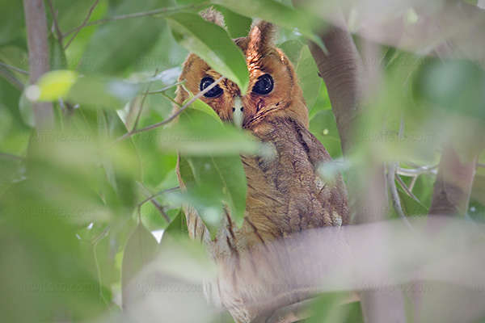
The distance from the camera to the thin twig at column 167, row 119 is 34 centimeters.
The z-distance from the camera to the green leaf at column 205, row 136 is 33 centimeters.
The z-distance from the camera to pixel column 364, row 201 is 31 centimeters.
